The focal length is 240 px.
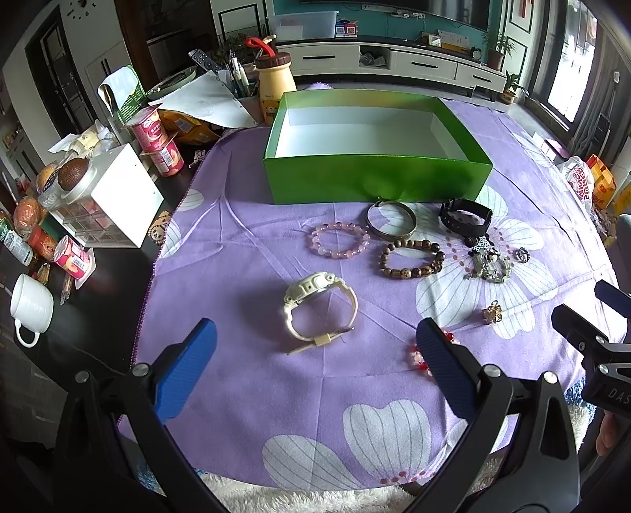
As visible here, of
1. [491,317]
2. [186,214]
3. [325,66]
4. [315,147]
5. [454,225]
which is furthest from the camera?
[325,66]

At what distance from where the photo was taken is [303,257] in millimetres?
255

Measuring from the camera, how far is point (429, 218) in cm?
27.5

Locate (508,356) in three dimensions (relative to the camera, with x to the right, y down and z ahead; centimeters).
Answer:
(20.3, 11.2, 17.5)

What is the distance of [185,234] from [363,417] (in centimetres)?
28.7

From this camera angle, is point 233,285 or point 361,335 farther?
point 233,285

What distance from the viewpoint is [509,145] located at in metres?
0.376

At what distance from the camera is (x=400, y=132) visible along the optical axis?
376 mm

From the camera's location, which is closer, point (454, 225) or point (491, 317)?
point (491, 317)

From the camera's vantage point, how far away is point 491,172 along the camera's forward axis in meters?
0.325

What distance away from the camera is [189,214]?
0.298 m

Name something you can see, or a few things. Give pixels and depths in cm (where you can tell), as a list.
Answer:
- yellow bottle [274, 87]: 34.6 cm
- white drawer box [114, 197]: 22.5 cm
- cream watch [320, 312]: 22.3 cm
- purple flowered cloth [256, 395]: 18.3 cm
- white mug [32, 308]
- empty green box [375, 180]: 25.9 cm

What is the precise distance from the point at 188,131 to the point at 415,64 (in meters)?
1.881

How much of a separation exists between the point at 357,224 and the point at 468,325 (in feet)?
0.548

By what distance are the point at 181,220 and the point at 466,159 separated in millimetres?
409

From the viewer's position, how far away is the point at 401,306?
0.221 m

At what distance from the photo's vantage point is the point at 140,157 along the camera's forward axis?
0.322m

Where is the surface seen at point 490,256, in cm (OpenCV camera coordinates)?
(21.1, 0.8, 23.9)
